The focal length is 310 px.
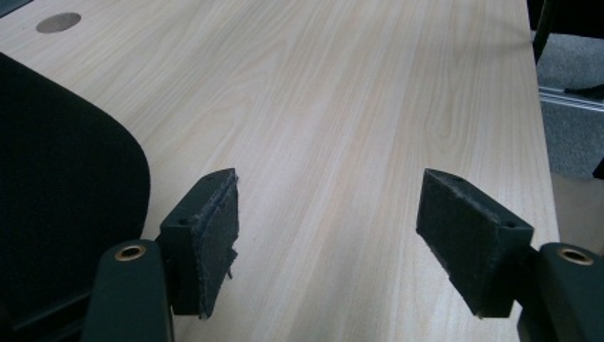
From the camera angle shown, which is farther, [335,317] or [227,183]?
[335,317]

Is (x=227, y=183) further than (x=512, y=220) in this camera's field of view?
Yes

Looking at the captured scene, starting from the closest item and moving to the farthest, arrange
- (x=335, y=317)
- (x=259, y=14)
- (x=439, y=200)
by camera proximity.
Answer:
(x=439, y=200)
(x=335, y=317)
(x=259, y=14)

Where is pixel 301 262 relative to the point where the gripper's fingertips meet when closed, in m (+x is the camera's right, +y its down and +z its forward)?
(-0.010, 0.046, 0.066)

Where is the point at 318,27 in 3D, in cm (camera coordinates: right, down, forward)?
(1.8, -15.6, 33.4)

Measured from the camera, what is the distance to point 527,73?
276mm

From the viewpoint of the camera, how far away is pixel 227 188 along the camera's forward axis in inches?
3.60

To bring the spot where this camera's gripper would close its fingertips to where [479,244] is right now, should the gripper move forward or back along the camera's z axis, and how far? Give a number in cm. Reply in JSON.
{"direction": "back", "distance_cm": 3.8}

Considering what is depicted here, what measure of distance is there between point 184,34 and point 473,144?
306mm

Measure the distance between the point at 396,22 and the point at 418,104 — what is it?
135 mm

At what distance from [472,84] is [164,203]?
0.267 metres

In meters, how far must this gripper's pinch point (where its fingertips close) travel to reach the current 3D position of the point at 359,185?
0.101

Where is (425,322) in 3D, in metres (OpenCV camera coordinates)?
(0.063, 0.078, 0.158)

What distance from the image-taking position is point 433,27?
0.327 m

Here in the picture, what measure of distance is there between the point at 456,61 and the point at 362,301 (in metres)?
0.241

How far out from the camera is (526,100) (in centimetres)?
25.4

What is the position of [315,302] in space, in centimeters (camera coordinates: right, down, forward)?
(0.7, 7.1, 16.6)

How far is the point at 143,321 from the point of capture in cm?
4.9

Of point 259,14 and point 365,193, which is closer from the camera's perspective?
point 365,193

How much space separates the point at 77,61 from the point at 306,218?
295 millimetres

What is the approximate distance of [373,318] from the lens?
0.160 meters

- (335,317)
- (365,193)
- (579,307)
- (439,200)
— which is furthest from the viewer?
(365,193)

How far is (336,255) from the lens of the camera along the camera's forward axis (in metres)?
0.181

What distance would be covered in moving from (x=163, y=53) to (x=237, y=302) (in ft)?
0.872

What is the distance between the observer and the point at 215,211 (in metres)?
0.081

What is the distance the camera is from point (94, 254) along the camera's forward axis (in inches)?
5.65

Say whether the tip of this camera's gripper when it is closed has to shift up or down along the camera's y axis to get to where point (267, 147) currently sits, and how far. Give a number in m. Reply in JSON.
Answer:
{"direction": "up", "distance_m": 0.025}
